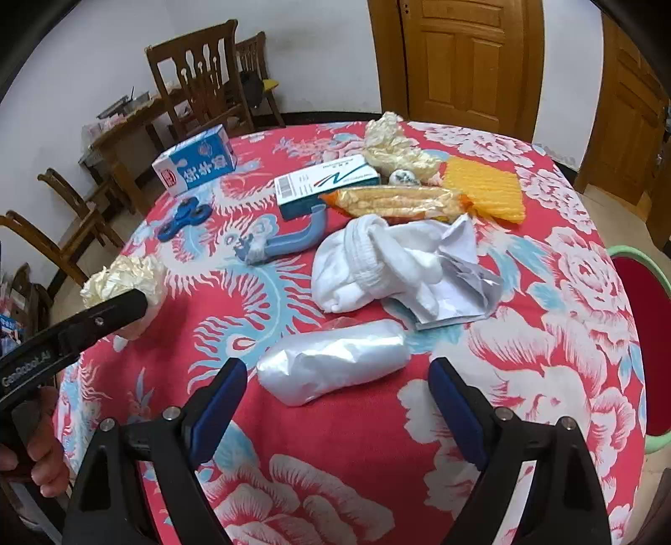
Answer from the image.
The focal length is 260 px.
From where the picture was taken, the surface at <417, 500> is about 9.0 centimetres away.
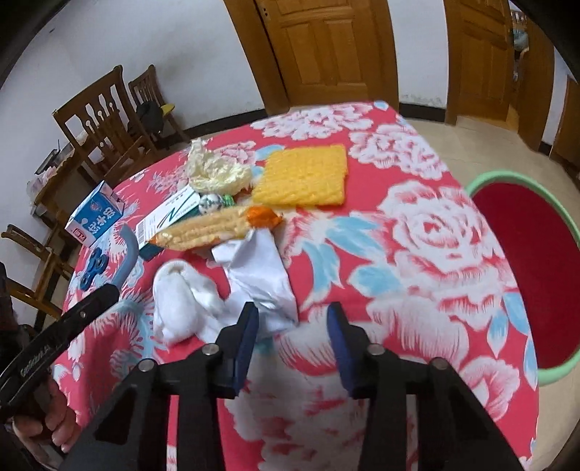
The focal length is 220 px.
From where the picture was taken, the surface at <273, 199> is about 17.7 centimetres away.
